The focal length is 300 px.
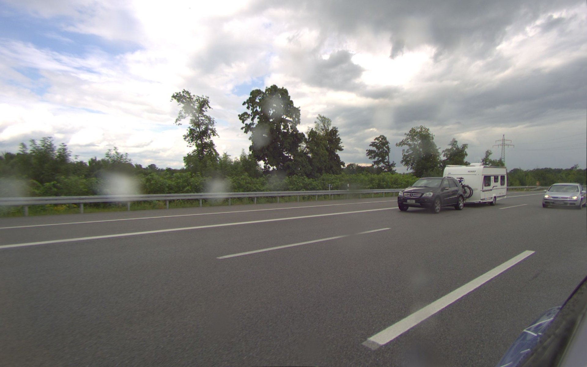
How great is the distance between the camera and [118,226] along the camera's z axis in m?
9.79

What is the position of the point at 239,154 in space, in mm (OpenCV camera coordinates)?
(-4584, -2216, 28012)

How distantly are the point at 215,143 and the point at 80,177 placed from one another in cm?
1414

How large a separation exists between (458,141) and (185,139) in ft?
217

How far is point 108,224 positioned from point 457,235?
10.9 meters

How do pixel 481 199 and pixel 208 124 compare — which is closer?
pixel 481 199

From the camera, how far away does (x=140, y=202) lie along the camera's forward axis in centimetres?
1881

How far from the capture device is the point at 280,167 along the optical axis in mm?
32730

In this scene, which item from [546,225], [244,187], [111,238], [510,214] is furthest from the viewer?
[244,187]

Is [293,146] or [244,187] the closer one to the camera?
[244,187]

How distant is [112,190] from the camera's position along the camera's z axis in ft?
59.1

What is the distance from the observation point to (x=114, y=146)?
21.0 meters

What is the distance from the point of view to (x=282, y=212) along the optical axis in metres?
14.2

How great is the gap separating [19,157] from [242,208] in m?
13.1

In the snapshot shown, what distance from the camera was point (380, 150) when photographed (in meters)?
63.2

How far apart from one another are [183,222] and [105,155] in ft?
47.3

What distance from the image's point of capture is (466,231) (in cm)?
890

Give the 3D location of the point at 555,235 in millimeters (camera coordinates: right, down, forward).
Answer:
(7248, 1471, 8280)

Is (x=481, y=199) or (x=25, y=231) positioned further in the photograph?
(x=481, y=199)

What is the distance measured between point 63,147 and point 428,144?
58564 mm

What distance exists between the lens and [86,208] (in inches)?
596

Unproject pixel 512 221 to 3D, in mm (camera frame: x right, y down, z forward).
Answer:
(8070, 1452, 10966)

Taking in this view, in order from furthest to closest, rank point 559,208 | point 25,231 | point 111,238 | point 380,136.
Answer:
1. point 380,136
2. point 559,208
3. point 25,231
4. point 111,238
